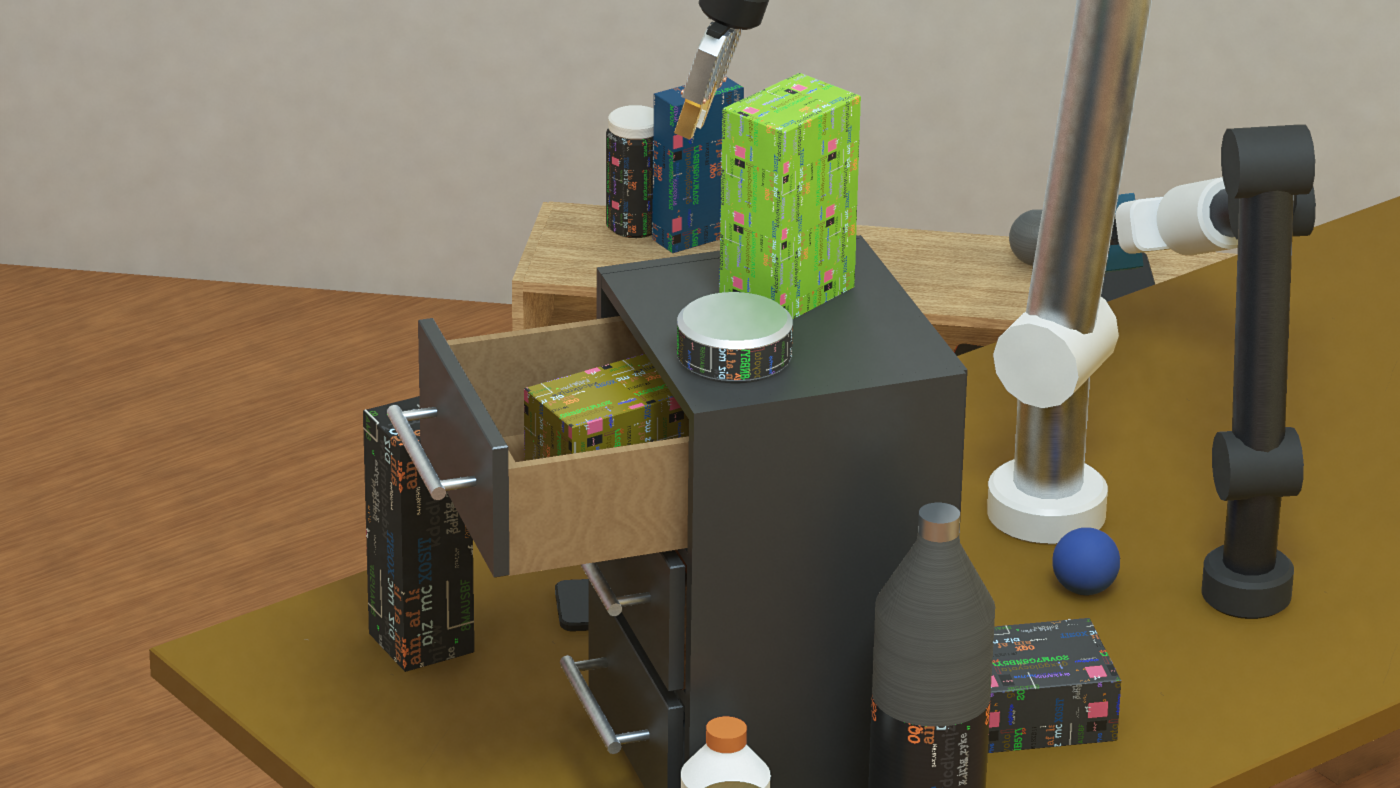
Input: What is the distance between the camera and the box at (790, 193)?
Options: 6.8 m | 3.3 m
Output: 3.3 m
Input: What is the distance between the camera and the surface at (849, 129)?
Options: 3.3 m | 1.7 m
Output: 3.3 m
Input: What is the distance between the camera and the bottle at (932, 664)?
Options: 3.2 m | 1.6 m
Output: 3.2 m
Input: What is the distance between the camera and the surface at (221, 583)?
Options: 13.1 m | 5.5 m | 8.4 m
Output: 5.5 m
Input: What is the distance between the camera and the ball at (1086, 561)?
Options: 7.2 m | 3.7 m | 14.2 m
Output: 3.7 m
Input: What is the distance between the camera and the surface at (1337, 744)?
Options: 3.6 m | 1.8 m | 7.1 m
Output: 3.6 m
